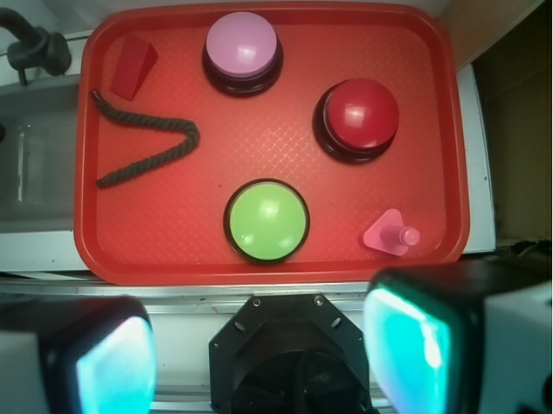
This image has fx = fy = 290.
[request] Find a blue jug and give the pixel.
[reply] This photo doesn't show any blue jug.
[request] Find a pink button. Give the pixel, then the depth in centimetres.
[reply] (242, 47), 26.9 centimetres
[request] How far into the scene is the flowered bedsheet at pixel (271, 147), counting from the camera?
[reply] I can't answer that: there isn't a flowered bedsheet in the photo.
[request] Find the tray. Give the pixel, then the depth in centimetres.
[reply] (416, 51), 30.7 centimetres
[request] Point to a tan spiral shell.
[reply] I can't find the tan spiral shell in this picture.
